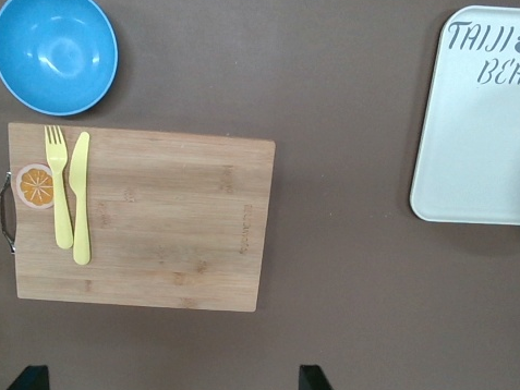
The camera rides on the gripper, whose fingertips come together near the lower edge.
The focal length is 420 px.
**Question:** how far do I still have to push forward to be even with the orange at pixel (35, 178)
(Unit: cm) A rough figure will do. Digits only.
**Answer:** 37

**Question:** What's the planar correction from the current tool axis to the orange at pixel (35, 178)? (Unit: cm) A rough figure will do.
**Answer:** 20 to the left, 8 up

